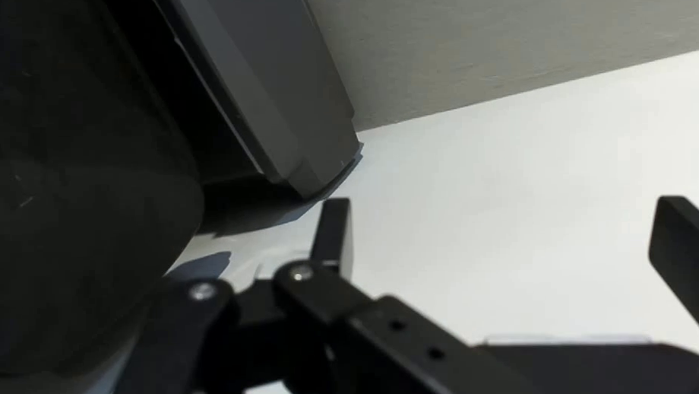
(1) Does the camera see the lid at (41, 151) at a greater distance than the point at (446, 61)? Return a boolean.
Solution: false
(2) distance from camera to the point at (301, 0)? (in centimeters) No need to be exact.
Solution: Looks like 75 centimeters.
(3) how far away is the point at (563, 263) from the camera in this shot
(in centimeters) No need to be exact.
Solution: 41 centimeters.
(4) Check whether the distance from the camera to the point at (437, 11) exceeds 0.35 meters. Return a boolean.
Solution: true
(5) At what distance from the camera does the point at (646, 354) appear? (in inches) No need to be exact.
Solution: About 4 inches.
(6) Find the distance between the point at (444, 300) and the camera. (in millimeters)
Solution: The camera is 428 millimeters from the point at (444, 300).
